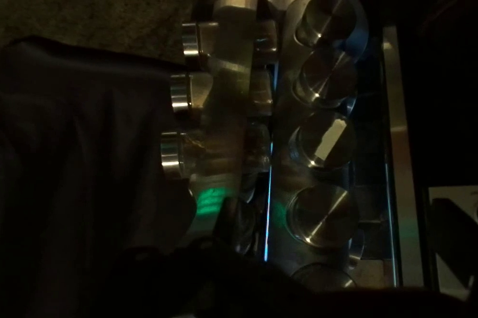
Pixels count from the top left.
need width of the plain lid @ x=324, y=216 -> 4.9 centimeters
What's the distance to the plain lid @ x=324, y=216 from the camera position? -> 23.8 centimeters
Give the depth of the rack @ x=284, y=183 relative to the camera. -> 27.6 centimeters
